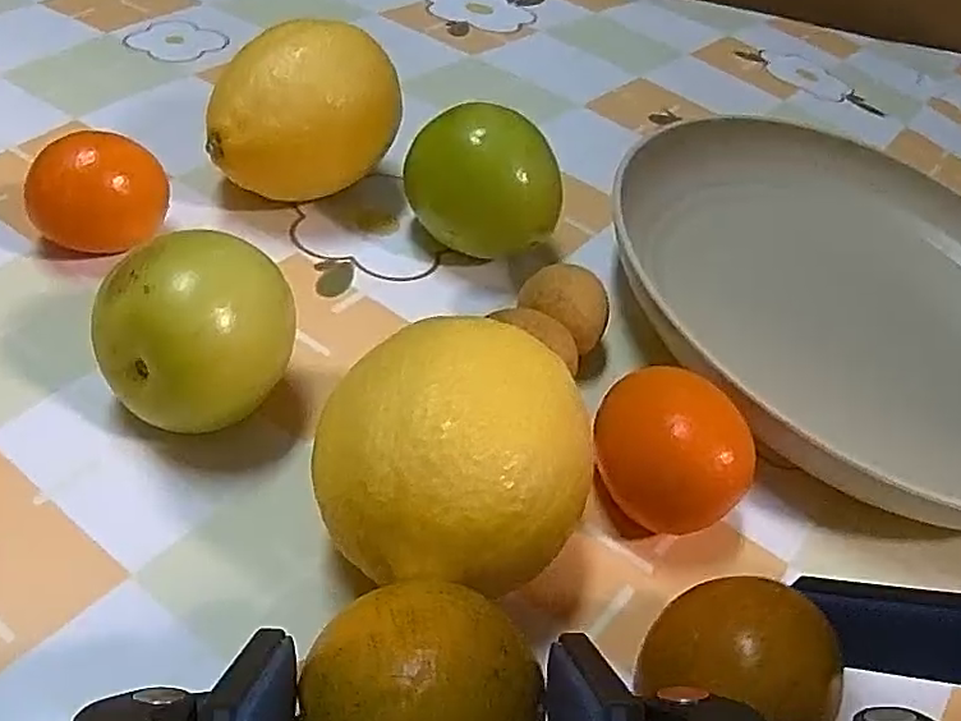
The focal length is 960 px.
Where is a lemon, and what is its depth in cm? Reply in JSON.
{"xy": [453, 444], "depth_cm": 17.2}
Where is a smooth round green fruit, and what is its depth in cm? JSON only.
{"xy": [197, 311], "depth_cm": 20.1}
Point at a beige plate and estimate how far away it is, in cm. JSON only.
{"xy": [900, 352], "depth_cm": 29.2}
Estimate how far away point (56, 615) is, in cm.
18.8
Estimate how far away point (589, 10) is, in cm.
46.4
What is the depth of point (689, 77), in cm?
42.3
